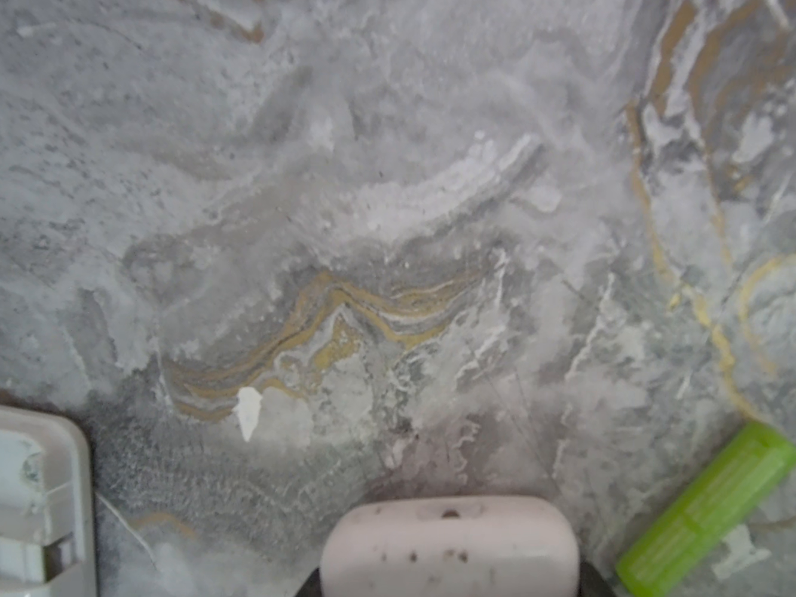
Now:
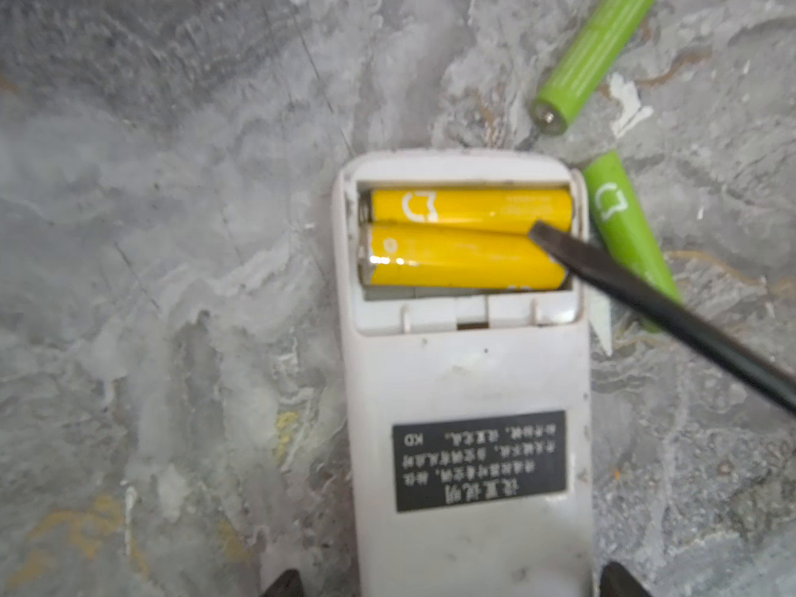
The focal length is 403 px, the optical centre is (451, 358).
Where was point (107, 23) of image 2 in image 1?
[246, 492]
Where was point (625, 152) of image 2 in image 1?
[729, 593]
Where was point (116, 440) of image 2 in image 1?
out of view
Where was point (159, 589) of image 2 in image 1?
out of view
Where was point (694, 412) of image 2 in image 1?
out of view
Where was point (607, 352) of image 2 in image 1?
out of view
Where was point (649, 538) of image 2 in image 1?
out of view
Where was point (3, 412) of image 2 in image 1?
out of view
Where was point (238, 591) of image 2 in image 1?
out of view
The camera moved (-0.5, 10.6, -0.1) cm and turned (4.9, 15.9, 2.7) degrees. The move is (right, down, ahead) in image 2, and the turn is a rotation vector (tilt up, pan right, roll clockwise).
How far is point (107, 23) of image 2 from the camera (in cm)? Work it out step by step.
Same point in image 1: (246, 492)
Lens distortion: small, but non-square pixels can throw off triangulation
Depth ≈ 8.2 cm
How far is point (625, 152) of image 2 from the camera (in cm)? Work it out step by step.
Same point in image 1: (729, 593)
Lens distortion: small, but non-square pixels can throw off triangulation
Depth ≈ 10.4 cm
